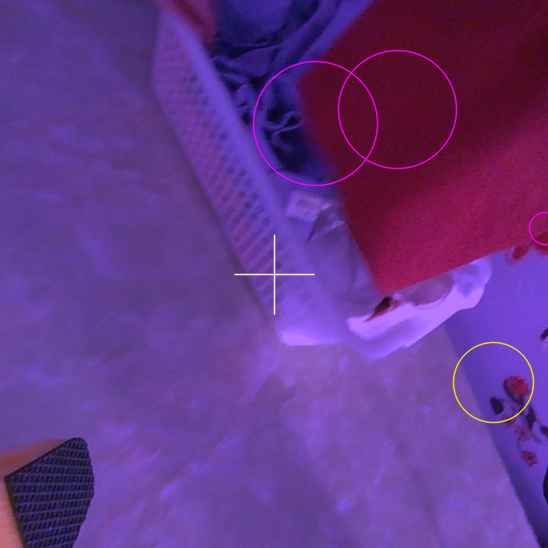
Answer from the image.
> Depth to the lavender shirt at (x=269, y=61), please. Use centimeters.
The z-distance from the camera to the lavender shirt at (x=269, y=61) is 38.8 centimeters.
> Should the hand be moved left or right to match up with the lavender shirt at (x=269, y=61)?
For alignment with the lavender shirt at (x=269, y=61), the direction of travel is left.
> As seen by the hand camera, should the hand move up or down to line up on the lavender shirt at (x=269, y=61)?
Going by the hand-eye camera, the hand must shift toward the lavender shirt at (x=269, y=61) up.
